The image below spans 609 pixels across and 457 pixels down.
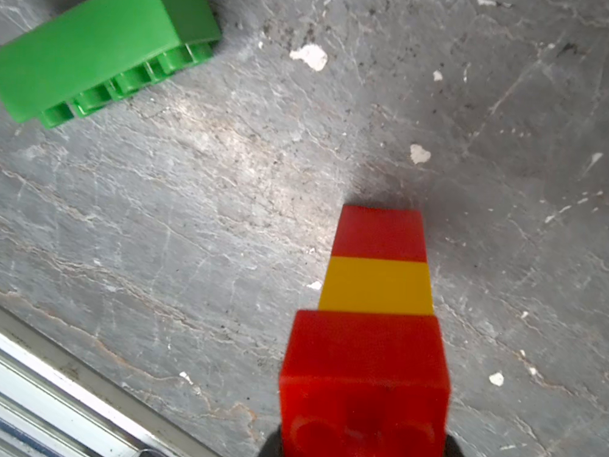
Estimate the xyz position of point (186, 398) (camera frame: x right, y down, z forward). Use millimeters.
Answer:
(-60, 83, 229)

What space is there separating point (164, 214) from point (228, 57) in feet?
0.223

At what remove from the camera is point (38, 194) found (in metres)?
0.190

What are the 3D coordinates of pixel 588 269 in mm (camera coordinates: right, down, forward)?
(117, 16, 153)

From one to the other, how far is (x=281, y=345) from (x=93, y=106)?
121 mm

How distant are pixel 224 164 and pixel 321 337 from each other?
0.324ft

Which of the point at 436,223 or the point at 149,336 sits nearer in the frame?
the point at 436,223

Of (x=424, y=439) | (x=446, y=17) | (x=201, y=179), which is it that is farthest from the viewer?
(x=201, y=179)

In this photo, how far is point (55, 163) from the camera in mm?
181

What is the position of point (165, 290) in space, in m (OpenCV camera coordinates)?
(-0.061, 0.026, 0.199)

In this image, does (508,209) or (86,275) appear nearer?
(508,209)

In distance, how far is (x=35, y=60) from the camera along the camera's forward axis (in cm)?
13.0

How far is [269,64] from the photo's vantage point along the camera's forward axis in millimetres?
146

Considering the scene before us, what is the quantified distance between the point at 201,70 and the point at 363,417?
0.124 meters

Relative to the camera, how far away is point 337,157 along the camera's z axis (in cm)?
15.5

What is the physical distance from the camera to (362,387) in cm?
7.5

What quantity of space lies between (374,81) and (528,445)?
18.8cm

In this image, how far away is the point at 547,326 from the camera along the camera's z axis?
167 millimetres

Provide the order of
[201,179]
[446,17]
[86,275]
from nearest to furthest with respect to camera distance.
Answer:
[446,17], [201,179], [86,275]

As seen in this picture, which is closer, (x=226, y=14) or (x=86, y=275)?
(x=226, y=14)

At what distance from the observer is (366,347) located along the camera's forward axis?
0.264 feet

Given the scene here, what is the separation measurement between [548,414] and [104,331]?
0.222 m

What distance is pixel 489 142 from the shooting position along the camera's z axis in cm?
14.0
